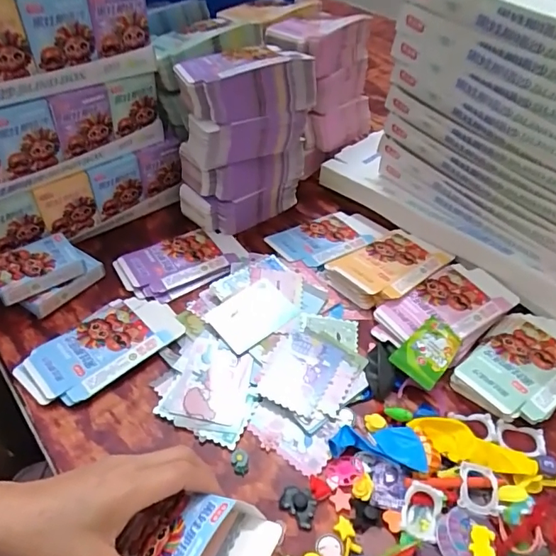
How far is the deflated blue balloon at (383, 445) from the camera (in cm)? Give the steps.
Edge pixels: (329, 440), (427, 459)
Physical size ≈ 9.0 cm
Size in the image = √((427 - 329)² + (459 - 440)²) = 100 px
Focal length ≈ 470 px
Distance from the camera = focal length · physical size / size in the image = 470 · 9.0 / 100 = 42.3 cm
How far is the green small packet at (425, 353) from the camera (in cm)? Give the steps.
Edge pixels: (448, 325), (407, 375)
Physical size ≈ 6.8 cm
Size in the image = √((448 - 407)² + (375 - 325)²) = 65 px
Distance from the camera = focal length · physical size / size in the image = 470 · 6.8 / 65 = 49.2 cm
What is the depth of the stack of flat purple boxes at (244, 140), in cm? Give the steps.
Edge pixels: (244, 47), (244, 230)
Physical size ≈ 23.4 cm
Size in the image = 230 - 47 = 183 px
Distance from the camera = focal length · physical size / size in the image = 470 · 23.4 / 183 = 60.1 cm
